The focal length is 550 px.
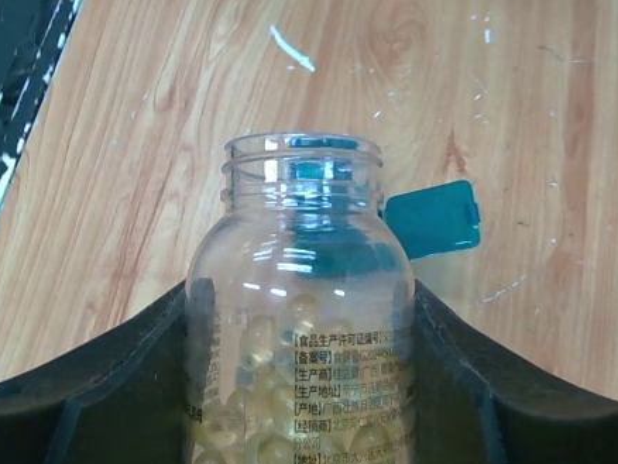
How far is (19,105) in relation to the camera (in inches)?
10.47

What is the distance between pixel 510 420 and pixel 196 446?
66mm

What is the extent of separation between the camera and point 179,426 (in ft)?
0.383

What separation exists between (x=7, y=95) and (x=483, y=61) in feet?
0.788

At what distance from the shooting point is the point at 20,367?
0.774 feet

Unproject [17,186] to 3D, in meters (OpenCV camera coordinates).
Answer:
(-0.134, -0.021, 0.255)

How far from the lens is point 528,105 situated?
28.1 centimetres

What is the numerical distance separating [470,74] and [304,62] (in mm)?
88

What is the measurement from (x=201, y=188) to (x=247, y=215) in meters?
0.154

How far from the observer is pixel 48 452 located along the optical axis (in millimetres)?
63

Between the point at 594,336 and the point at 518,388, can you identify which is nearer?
the point at 518,388

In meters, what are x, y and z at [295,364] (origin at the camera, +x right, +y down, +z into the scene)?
(-0.002, 0.024, 0.099)

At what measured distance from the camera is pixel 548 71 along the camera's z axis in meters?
0.287

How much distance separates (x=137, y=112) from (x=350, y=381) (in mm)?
210

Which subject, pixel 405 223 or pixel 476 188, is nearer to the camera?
pixel 405 223

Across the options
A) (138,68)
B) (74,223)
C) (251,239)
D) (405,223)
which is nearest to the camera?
(251,239)

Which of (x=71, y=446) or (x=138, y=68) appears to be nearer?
(x=71, y=446)

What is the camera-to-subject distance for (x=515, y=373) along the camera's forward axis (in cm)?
8.3

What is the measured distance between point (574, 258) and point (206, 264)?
0.690 feet

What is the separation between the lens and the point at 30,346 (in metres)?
0.238

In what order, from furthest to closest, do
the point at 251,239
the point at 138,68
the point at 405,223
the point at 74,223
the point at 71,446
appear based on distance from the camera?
the point at 138,68, the point at 74,223, the point at 405,223, the point at 251,239, the point at 71,446

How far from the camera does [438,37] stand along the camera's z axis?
288mm

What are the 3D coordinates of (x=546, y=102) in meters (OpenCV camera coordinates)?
(0.125, -0.068, 0.282)
